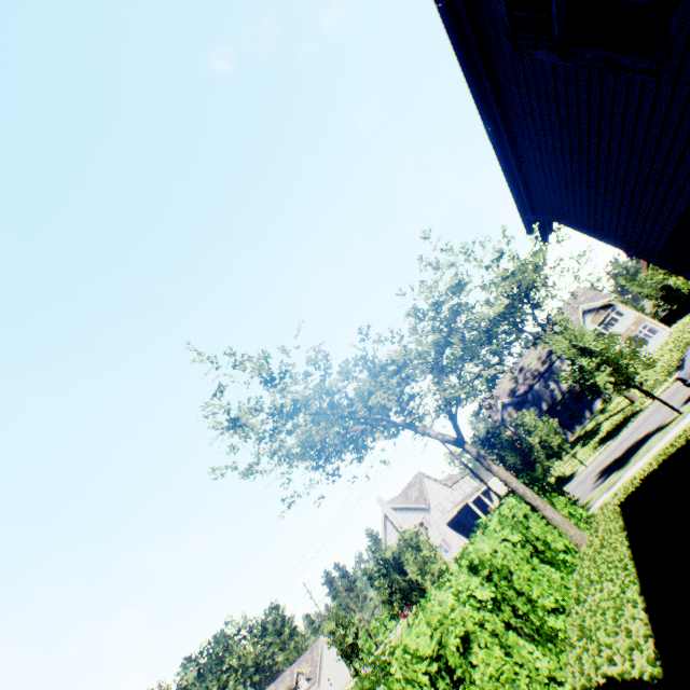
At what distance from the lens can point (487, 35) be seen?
5.00m

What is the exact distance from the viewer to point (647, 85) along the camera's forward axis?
420 cm

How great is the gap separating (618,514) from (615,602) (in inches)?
217

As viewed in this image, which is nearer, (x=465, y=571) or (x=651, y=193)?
(x=651, y=193)

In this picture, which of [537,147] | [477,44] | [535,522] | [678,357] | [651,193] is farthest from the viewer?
[678,357]

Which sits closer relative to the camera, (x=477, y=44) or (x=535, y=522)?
(x=477, y=44)

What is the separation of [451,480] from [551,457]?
34.6 metres

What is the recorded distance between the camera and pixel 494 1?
4.42 metres

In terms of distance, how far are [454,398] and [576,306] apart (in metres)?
42.0

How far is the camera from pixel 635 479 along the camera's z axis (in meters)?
15.4

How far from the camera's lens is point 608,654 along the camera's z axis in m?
5.81

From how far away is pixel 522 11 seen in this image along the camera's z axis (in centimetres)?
521

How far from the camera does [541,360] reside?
46125 mm

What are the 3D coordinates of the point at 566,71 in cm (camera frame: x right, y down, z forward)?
(305, -376, 475)

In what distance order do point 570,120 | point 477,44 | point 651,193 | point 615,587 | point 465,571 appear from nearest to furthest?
point 477,44 → point 570,120 → point 651,193 → point 615,587 → point 465,571

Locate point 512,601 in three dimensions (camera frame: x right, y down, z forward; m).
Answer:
(3.75, 5.73, 7.72)

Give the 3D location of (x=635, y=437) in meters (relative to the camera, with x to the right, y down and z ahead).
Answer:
(18.49, 5.87, 21.95)

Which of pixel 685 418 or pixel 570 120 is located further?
pixel 685 418

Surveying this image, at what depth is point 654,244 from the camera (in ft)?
25.0

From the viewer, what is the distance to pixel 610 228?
26.8 ft

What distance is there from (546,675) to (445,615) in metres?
2.42

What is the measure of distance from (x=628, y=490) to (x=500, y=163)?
15.7m

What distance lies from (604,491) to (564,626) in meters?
12.9
